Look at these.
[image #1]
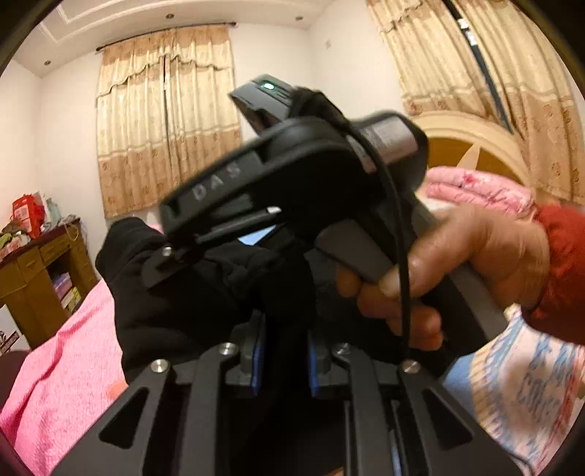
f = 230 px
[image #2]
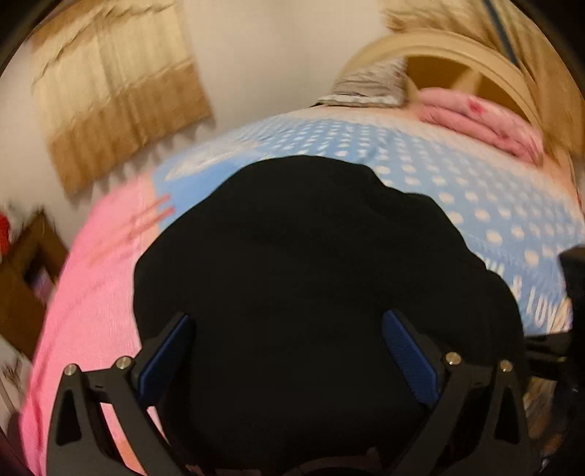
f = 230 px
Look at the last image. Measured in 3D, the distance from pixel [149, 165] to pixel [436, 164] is 1991 mm.
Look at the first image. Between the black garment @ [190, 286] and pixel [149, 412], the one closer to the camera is pixel [149, 412].
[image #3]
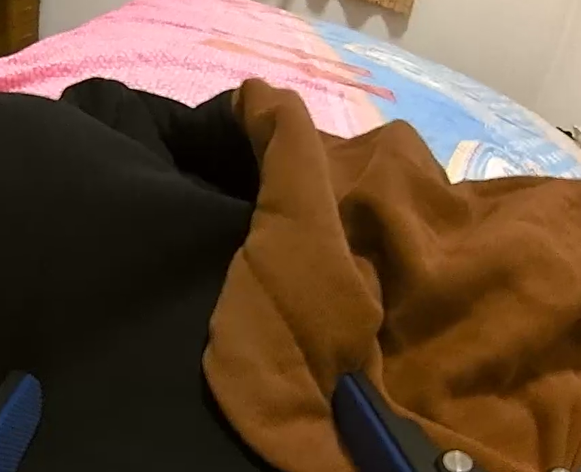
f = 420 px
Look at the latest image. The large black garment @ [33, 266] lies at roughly 90 mm from the camera.
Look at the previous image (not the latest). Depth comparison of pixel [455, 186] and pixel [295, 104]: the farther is pixel [295, 104].
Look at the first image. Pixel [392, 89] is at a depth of 1319 mm.
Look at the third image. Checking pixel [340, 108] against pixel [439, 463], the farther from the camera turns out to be pixel [340, 108].
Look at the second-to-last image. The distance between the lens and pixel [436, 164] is 423 mm.
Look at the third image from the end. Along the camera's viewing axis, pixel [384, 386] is 60 mm out.
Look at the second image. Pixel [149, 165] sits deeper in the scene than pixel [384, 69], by 589 mm.
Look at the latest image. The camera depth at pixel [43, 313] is 90 mm.
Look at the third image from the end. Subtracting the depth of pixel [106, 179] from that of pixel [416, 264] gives -1371 mm.
